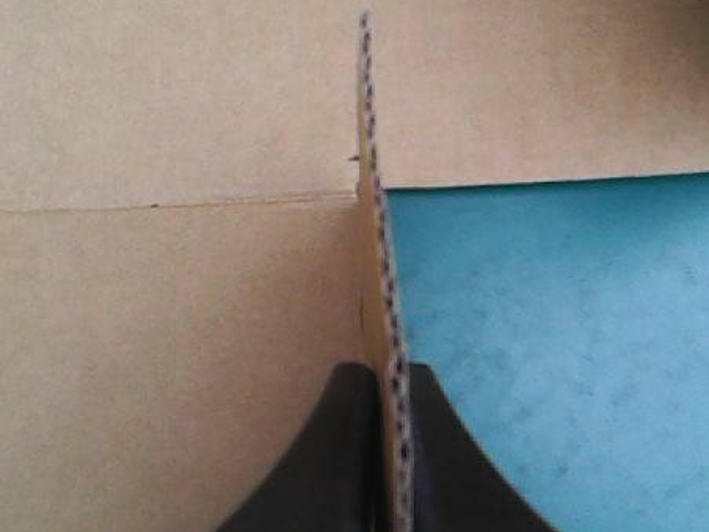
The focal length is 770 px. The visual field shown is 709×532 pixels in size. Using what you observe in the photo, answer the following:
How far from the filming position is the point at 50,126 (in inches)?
7.42

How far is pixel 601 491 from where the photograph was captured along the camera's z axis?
0.547 feet

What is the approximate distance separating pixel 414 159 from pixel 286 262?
0.127 feet

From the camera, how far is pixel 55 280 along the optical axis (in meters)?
0.180

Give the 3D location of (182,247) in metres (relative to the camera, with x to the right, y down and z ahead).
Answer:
(-0.040, -0.004, 0.180)

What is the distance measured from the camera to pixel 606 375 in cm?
17.1

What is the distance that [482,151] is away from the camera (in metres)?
0.181

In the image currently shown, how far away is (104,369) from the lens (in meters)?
0.175

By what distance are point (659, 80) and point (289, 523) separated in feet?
0.486

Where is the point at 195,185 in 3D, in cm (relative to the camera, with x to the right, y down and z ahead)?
(-3.8, -1.9, 18.3)

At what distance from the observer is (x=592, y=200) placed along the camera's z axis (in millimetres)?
179

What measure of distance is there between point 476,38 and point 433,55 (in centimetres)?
1.1

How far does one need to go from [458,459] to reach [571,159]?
107 mm

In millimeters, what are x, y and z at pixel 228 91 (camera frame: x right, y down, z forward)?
(-31, -43, 188)

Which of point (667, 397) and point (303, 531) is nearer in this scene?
point (303, 531)

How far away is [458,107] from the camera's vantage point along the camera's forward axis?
0.184m

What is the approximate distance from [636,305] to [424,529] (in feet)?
0.372

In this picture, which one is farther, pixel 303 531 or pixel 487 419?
pixel 487 419

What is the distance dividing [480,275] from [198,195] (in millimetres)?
68

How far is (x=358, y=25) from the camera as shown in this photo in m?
0.189

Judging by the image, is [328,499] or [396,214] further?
[396,214]
